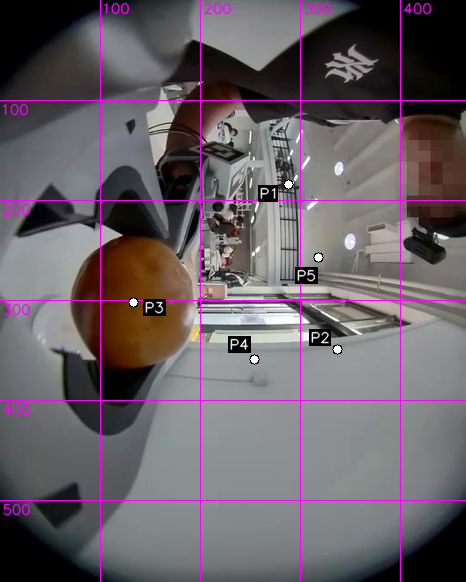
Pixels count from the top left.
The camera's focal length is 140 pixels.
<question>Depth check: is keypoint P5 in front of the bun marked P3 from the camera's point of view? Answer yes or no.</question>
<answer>no</answer>
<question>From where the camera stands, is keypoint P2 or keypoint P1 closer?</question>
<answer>keypoint P2</answer>
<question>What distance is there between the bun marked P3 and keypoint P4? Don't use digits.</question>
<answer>ninety-eight centimetres</answer>
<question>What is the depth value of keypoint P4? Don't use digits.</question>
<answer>eighty-nine centimetres</answer>
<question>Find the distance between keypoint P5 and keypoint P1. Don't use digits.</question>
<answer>three hundred ten centimetres</answer>
